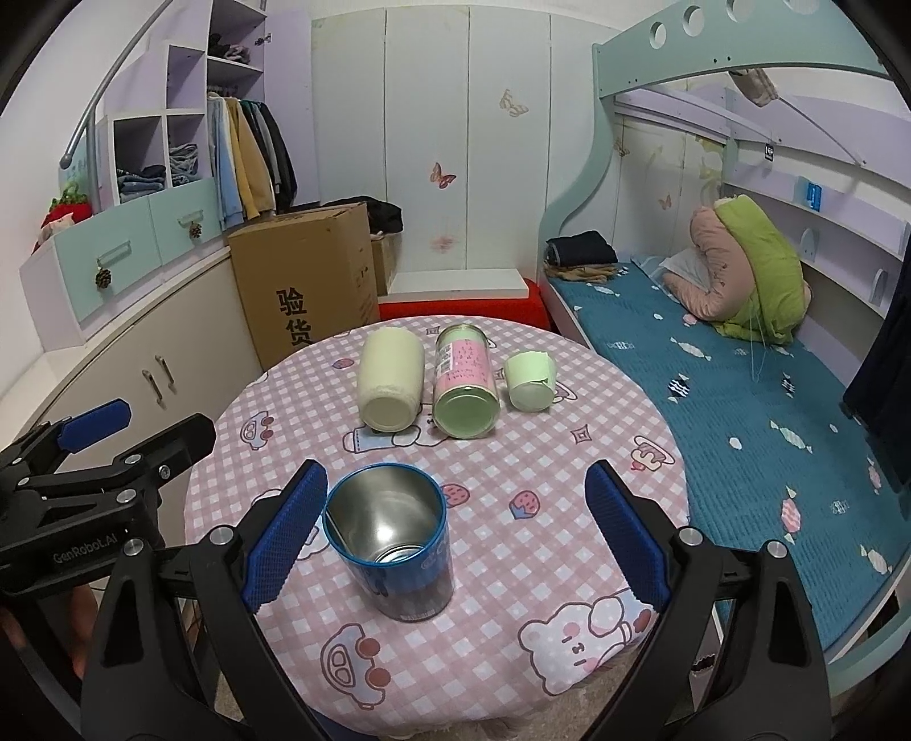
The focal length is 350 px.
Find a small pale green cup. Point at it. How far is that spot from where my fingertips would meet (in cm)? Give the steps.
Where the fingertips would meet: at (459, 463), depth ≈ 12.9 cm
Small pale green cup: at (529, 371), depth ≈ 37.2 cm
Forward = object depth - fingertip depth = 37.2 - 12.9 = 24.3 cm
Right of the fingertips ≈ 7.8 cm
Down from the fingertips ≈ -3.1 cm
Straight-line distance = √(forward² + right² + down²) = √(24.3² + 7.8² + (-3.1)²) = 25.7 cm
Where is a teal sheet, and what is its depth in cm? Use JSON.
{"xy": [745, 489], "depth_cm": 54.6}
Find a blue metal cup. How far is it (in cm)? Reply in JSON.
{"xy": [384, 516], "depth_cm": 19.4}
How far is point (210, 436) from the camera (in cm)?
12.1
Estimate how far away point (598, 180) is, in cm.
148.4
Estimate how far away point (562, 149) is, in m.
1.431
